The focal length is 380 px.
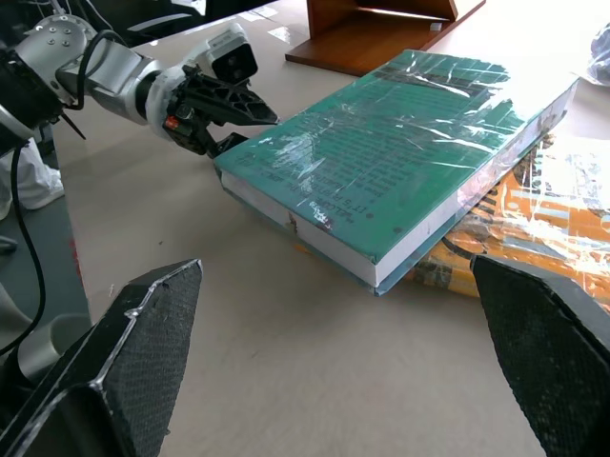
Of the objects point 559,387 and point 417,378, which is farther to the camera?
point 417,378

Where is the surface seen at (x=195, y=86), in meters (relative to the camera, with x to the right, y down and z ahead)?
(-0.087, -0.119, 0.312)

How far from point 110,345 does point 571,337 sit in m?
0.078

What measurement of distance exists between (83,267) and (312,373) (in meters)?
0.217

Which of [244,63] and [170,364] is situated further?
[244,63]

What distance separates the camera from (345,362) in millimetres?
212

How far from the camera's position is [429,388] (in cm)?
19.4

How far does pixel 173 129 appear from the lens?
32.4cm

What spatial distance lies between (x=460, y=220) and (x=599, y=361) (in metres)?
0.189

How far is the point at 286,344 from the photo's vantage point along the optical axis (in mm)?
226

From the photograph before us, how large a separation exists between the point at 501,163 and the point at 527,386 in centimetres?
20.0

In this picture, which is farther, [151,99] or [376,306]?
[151,99]

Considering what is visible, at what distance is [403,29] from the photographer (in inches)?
20.40

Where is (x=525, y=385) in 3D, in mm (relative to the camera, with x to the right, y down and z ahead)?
(47, 33, 77)

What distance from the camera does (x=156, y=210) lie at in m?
0.347

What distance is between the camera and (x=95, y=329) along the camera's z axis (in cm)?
6.5

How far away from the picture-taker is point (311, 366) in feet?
0.704

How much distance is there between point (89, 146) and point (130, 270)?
240mm

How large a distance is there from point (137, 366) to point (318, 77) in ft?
1.523

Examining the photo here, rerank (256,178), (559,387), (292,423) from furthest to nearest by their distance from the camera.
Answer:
(256,178) > (292,423) > (559,387)

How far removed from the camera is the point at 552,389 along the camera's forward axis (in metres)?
0.069

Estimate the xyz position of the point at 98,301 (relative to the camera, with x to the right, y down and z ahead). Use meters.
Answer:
(-0.151, 0.055, 0.279)

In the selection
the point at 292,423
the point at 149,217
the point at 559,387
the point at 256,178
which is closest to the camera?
the point at 559,387
